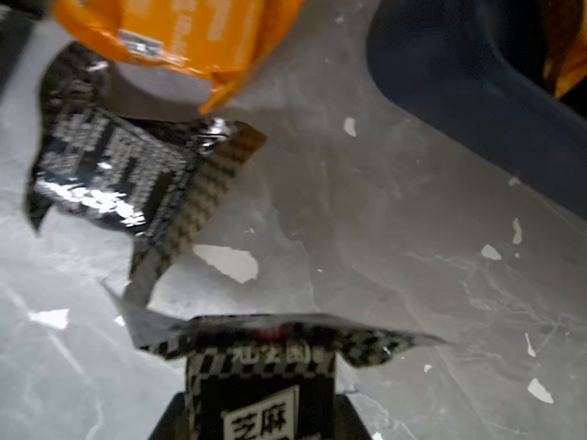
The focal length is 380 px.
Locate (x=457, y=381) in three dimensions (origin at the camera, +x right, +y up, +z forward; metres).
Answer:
(0.073, -0.068, 0.187)

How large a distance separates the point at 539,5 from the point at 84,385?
0.743 feet

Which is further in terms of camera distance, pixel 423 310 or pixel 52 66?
pixel 423 310

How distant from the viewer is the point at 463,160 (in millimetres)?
164

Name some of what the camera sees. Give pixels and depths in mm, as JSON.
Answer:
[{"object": "orange packet", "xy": [187, 1], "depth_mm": 112}, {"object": "table", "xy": [463, 415], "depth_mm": 191}, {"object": "crumpled black packet", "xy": [123, 176], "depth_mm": 117}, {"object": "box", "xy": [463, 51], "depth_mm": 95}]

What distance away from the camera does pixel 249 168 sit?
0.146 meters

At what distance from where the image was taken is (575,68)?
0.143 m

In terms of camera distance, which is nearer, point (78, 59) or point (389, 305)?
point (78, 59)

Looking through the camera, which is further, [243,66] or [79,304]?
[79,304]

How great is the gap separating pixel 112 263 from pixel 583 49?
0.185 meters

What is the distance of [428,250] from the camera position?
16.9 cm

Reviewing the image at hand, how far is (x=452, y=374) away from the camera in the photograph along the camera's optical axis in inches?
7.29

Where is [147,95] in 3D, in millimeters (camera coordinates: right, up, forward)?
(-54, 43, 131)

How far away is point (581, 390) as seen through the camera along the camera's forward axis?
0.203 m

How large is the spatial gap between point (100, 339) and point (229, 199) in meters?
0.075

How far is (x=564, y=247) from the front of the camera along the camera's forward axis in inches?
7.22

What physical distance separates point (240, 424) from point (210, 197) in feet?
0.195

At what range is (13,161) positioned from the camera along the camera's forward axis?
0.413ft
